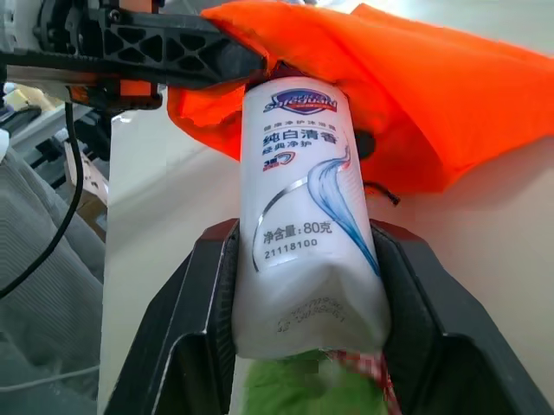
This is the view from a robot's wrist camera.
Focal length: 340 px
Side to side, the width of the white tube at (308,208) is about 1.3 inches.
The camera sees the white tube at (308,208) at a depth of 3.1 inches.
